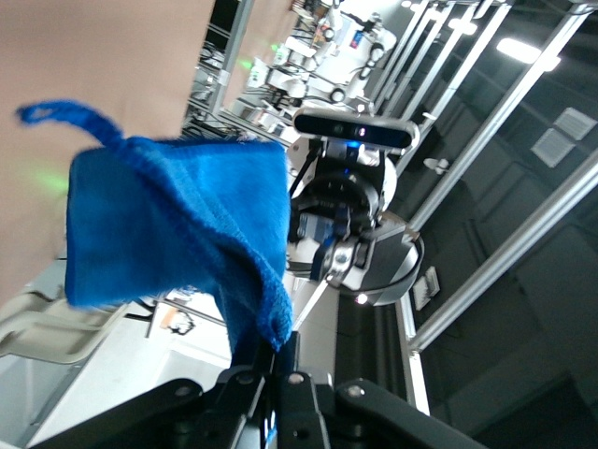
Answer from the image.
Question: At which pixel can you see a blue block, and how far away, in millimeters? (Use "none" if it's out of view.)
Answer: none

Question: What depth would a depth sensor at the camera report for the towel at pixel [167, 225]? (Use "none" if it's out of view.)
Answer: 191 millimeters

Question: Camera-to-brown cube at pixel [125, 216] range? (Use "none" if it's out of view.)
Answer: none

